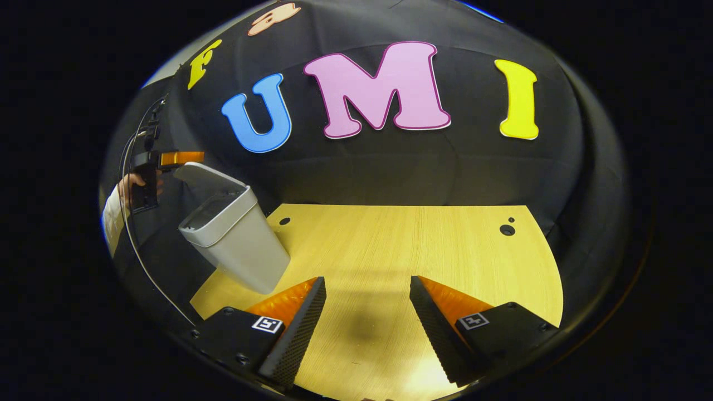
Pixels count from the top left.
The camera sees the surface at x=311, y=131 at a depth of 20in.
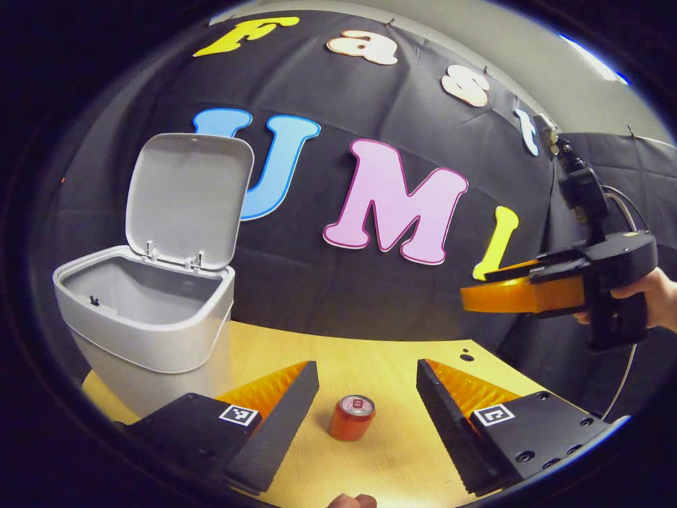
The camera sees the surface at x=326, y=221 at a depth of 21in.
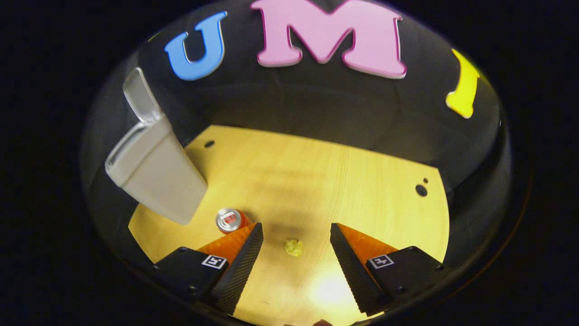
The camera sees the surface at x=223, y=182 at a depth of 18in.
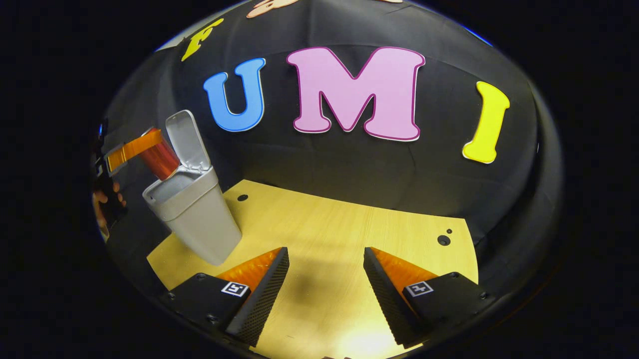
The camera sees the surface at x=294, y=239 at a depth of 19in.
